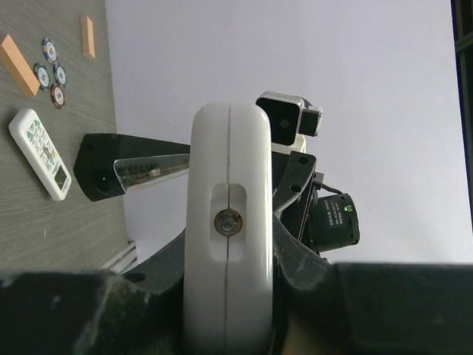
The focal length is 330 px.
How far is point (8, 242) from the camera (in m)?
0.376
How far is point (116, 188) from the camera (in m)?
0.598
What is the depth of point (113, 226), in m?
0.722
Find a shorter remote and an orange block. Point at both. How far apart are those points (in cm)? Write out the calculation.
Shorter remote: pixel (27, 131), depth ~ 39.9 cm
Orange block: pixel (3, 45), depth ~ 38.1 cm
Difference across the image ~ 10.0 cm
Depth difference = 39.9 - 38.1 = 1.8 cm
Straight-line distance = sqrt(difference across the image**2 + depth difference**2) = sqrt(10.0**2 + 1.8**2) = 10.2 cm
